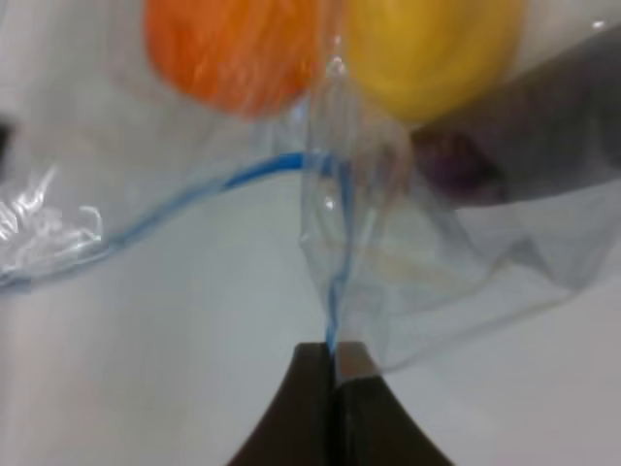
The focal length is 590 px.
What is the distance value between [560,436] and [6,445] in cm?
34.9

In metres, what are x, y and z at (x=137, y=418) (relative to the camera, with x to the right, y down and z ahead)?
(-0.089, 0.094, 0.302)

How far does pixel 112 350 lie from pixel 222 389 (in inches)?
3.59

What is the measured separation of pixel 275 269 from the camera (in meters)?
0.26

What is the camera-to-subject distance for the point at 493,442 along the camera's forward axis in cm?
18.7

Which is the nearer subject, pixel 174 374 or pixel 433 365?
pixel 433 365

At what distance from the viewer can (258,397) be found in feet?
0.83

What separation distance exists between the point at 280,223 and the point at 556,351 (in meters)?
0.12

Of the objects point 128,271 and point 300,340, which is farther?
point 128,271

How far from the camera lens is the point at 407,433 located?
8.4 cm

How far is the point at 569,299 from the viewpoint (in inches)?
7.12

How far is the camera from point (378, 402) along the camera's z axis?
9.2 cm

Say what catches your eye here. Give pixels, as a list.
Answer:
- strip (332, 302)

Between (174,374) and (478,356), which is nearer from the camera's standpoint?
(478,356)

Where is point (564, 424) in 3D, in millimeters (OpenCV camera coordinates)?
(74, 56, 175)

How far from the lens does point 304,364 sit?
104mm

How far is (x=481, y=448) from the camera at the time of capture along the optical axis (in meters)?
0.19

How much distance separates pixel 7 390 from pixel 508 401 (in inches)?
13.35
